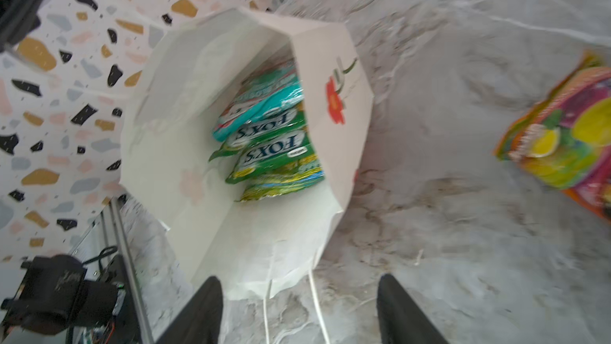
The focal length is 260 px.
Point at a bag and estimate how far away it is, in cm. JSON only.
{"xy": [173, 157], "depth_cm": 28.2}
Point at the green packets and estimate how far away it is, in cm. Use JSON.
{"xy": [273, 153], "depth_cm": 31.8}
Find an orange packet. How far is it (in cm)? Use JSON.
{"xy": [602, 149], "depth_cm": 20.6}
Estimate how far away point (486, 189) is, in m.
0.265
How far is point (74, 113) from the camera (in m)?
0.610
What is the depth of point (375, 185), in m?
0.330
